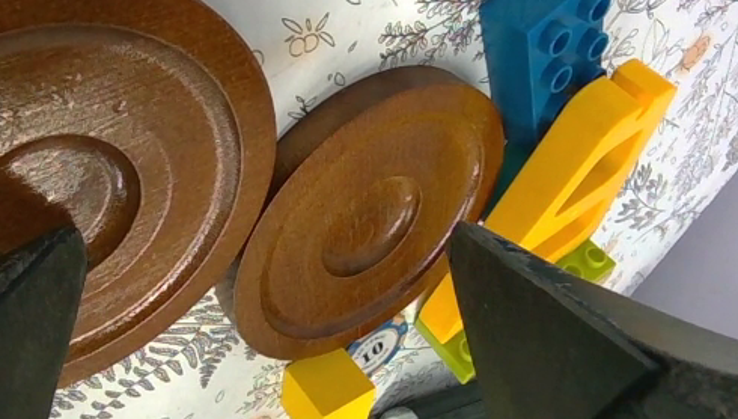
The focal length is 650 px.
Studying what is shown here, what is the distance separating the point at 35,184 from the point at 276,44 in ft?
0.21

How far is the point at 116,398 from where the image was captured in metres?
0.20

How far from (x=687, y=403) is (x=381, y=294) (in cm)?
17.5

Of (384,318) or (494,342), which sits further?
(384,318)

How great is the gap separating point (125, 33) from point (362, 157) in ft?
0.28

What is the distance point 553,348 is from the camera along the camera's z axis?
0.10 metres

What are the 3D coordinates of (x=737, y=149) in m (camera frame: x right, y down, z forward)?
(0.241, -0.041, 0.469)

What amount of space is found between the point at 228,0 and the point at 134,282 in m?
0.07

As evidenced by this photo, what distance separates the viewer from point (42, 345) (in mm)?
117

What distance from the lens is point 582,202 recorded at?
255mm

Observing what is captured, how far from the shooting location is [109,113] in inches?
4.86

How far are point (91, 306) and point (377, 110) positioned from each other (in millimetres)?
89

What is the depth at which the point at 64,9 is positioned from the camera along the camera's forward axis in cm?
10.4

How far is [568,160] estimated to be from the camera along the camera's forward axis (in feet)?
0.71

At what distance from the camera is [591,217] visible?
0.30m

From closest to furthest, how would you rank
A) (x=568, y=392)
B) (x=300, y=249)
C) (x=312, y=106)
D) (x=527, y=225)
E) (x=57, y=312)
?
(x=568, y=392) → (x=57, y=312) → (x=312, y=106) → (x=300, y=249) → (x=527, y=225)

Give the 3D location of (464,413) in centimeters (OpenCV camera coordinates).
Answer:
(4.7, 10.5, 35.6)

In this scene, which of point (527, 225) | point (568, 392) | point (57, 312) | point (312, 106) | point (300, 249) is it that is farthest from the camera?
point (527, 225)

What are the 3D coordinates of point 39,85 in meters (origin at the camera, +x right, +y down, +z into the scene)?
(-0.060, -0.023, 0.110)

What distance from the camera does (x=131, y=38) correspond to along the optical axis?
11.6 cm

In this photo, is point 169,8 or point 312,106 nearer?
point 169,8

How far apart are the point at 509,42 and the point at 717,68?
0.21 meters

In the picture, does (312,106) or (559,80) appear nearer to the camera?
(312,106)
